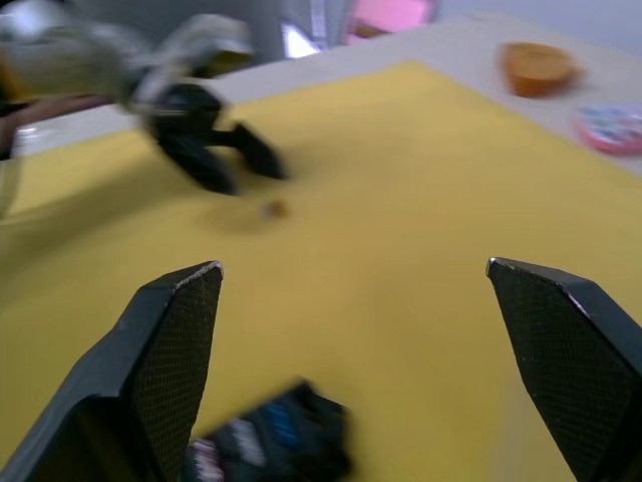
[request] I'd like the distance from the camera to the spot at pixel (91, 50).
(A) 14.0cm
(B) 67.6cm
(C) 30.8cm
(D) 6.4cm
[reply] (C)
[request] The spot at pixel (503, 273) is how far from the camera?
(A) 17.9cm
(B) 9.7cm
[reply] (B)
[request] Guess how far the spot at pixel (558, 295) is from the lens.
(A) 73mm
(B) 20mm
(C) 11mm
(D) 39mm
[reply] (A)
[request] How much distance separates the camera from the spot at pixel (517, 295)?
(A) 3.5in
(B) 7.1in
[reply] (A)
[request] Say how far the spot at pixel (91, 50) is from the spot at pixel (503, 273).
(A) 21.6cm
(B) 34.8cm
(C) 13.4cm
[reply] (B)
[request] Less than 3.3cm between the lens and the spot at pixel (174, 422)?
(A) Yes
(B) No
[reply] (B)
